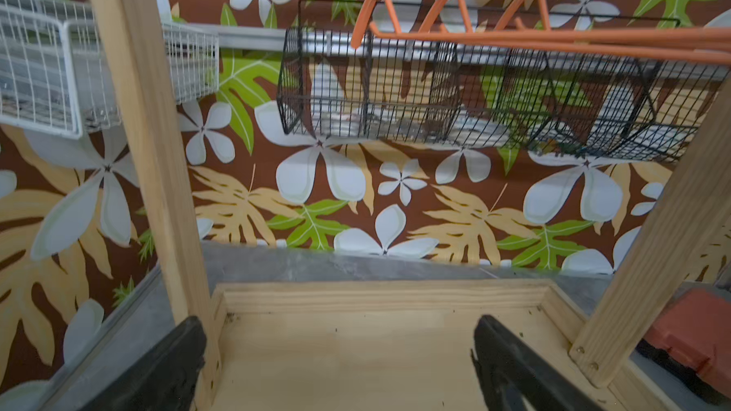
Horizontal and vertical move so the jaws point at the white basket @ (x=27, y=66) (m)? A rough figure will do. 0.24 to the left, then 0.06 up
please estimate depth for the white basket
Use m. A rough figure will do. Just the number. 0.21
